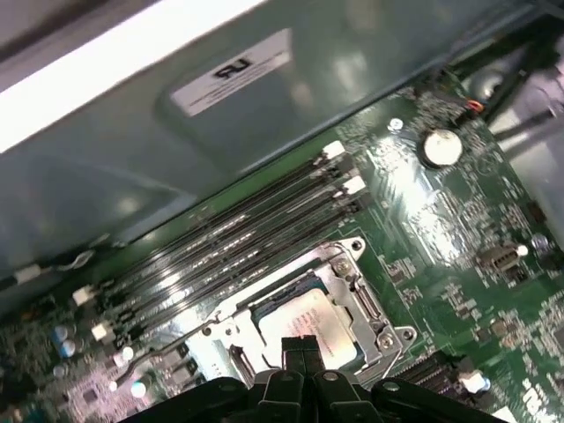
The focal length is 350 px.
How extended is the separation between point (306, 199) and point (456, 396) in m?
0.13

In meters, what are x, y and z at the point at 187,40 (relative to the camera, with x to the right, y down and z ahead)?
(-0.017, -0.032, 0.063)

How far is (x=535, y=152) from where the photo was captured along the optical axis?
205mm

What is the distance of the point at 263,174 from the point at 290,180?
0.60 inches

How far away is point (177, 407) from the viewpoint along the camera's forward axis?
0.09 metres

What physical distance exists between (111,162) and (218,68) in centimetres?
4.0

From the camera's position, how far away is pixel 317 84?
4.76 inches

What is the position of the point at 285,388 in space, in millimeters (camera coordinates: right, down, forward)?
(2, 49, 100)

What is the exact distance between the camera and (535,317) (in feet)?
0.62

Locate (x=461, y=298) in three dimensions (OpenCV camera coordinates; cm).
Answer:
(9.8, 4.5, 18.9)

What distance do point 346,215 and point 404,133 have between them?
0.185 feet

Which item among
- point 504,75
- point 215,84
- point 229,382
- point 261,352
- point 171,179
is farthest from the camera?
point 504,75

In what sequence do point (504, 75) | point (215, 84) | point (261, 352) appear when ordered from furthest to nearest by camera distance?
point (504, 75) > point (261, 352) > point (215, 84)

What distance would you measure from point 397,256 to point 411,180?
1.66 inches

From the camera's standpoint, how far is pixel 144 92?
0.230 ft

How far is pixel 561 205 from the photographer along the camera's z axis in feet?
0.66

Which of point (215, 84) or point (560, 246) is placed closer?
point (215, 84)

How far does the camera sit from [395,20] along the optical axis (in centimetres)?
10.6

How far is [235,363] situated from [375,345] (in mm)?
75

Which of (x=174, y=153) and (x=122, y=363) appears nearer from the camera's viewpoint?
(x=174, y=153)

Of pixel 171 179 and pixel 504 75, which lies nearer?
pixel 171 179

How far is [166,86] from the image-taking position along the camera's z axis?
7.3 cm

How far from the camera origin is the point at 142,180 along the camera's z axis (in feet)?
0.39
